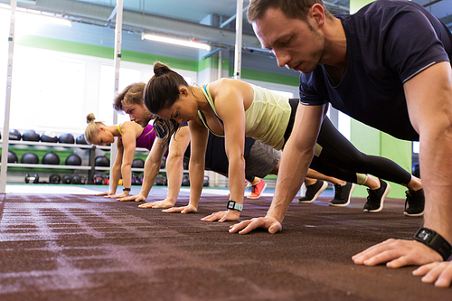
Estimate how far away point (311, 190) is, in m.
3.127
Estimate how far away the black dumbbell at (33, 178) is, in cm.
650.4
